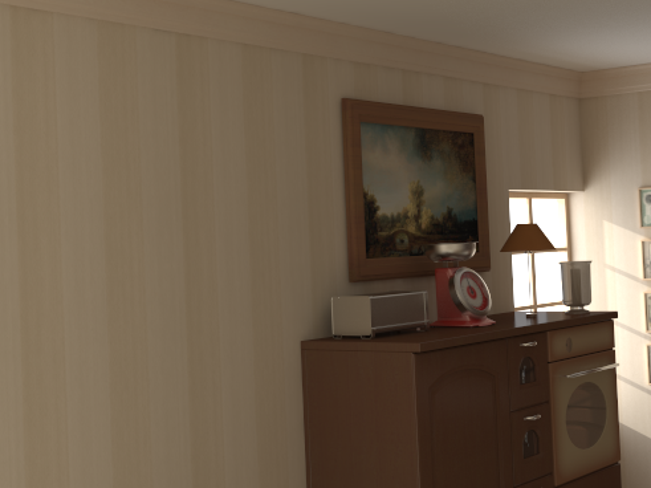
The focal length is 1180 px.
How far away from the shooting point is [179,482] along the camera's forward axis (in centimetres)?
367

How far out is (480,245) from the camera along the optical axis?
506 centimetres

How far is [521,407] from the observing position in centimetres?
438

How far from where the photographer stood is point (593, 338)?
191 inches

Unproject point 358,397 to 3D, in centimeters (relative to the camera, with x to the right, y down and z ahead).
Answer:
(11, 52, 399)

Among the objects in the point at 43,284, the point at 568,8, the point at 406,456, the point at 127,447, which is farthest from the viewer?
the point at 568,8

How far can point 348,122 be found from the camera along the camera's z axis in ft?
14.3

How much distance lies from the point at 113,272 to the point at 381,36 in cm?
162

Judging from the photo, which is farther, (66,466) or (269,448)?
(269,448)

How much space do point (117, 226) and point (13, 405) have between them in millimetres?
615

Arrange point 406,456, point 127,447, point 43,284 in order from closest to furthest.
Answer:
point 43,284 < point 127,447 < point 406,456

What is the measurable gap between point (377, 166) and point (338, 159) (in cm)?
21

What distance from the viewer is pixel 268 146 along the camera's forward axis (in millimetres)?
4051

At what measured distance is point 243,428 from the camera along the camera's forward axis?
3.90 meters

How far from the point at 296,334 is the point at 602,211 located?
2338 mm

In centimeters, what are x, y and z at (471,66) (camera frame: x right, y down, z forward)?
(63, -77, 508)

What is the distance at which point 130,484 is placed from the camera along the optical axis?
3516mm

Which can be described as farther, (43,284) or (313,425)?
(313,425)

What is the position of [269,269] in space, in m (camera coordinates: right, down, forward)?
(-0.19, 0.09, 4.03)

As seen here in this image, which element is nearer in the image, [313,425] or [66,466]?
[66,466]

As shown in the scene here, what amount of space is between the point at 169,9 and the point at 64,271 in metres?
0.91

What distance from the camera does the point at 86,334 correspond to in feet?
11.2

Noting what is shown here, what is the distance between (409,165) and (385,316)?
0.79 metres
